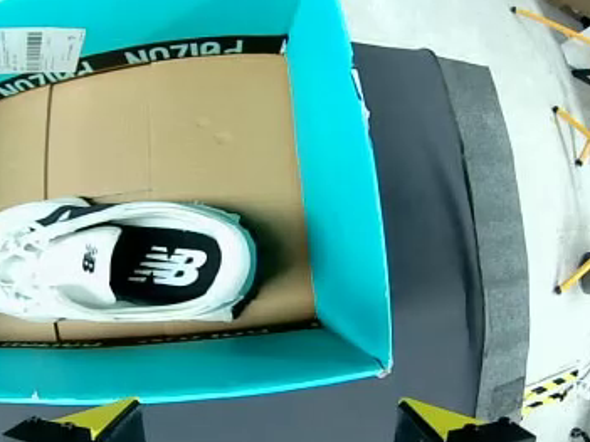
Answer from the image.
1. How far does the spot at pixel column 185, row 52 lie from the point of view of this shot?
~31.6 cm
2. distance camera the spot at pixel column 192, row 152
~31.8 cm
3. Estimate depth: the spot at pixel column 410, row 212.
~35.4 cm
4. Next: the spot at pixel column 237, row 57 or the spot at pixel column 118, row 412, which is closer to the camera?
The spot at pixel column 118, row 412
5. Along the viewing direction, how far away is the spot at pixel column 173, row 367?
~19.9 cm
6. What distance is the spot at pixel column 392, row 78 from the camera at?
~37.4 cm
7. How much distance lies between the spot at pixel column 392, row 78 and the spot at pixel column 118, row 412, point to point?
~40.1 cm
